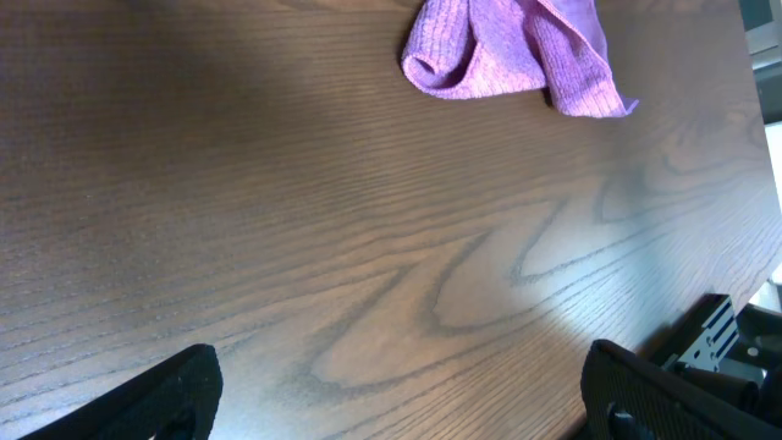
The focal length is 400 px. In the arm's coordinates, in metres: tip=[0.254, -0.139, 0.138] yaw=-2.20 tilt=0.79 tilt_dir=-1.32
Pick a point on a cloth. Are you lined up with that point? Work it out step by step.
Cloth: pixel (490, 48)
Spot straight below the gripper: (246, 307)
Error right in the picture ~ 0.163 m
Error up in the picture ~ 0.190 m
Picture right, in the arm's axes = (cos(yaw), sin(yaw)) = (cos(-2.20), sin(-2.20)) = (-0.589, -0.808)
Picture up, in the arm's axes = (-sin(yaw), cos(yaw)) = (0.808, -0.589)
Move = error right * picture right + error up * picture up = 0.163 * (-0.589, -0.808) + 0.190 * (0.808, -0.589) = (0.058, -0.244) m
Target = tip + move = (0.254, -0.139) + (0.058, -0.244) = (0.312, -0.383) m
Distance to move = sqrt(0.058**2 + (-0.244)**2) = 0.251 m
Lined up (within 0.02 m)? 0.251 >= 0.02, so no
